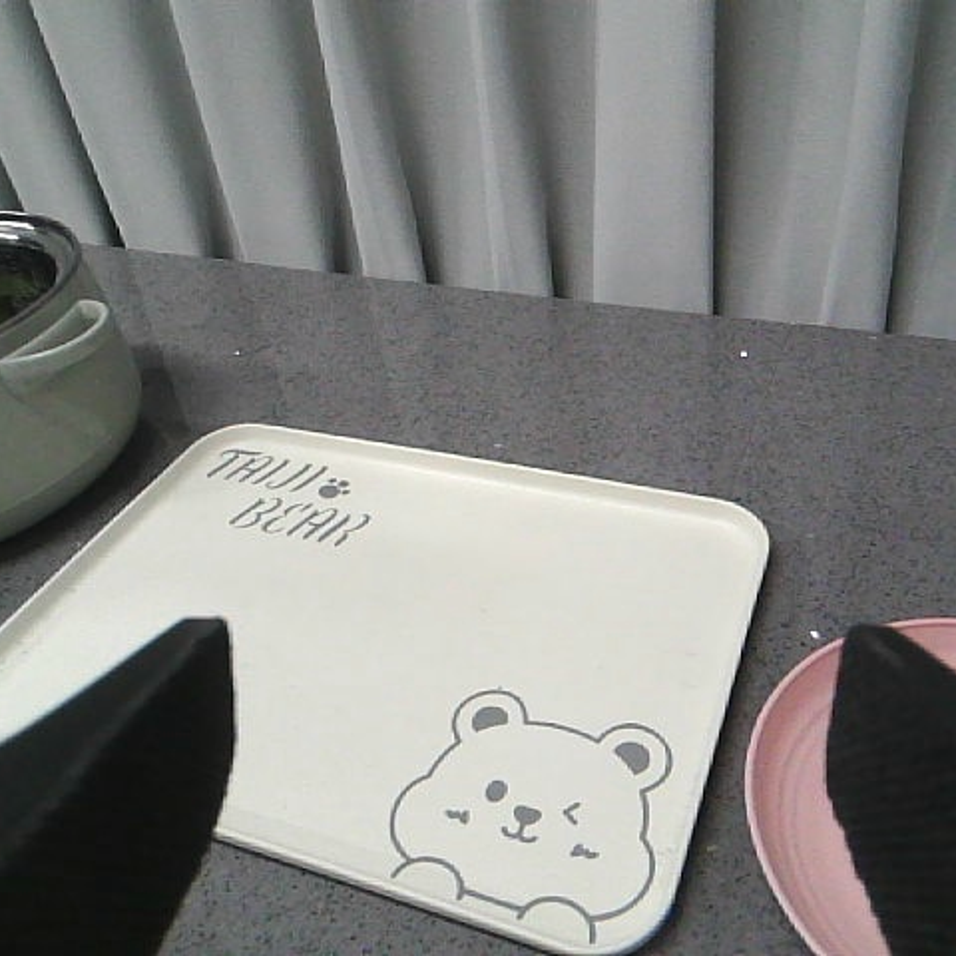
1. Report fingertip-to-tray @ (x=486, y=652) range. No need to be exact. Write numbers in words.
Fifteen inches
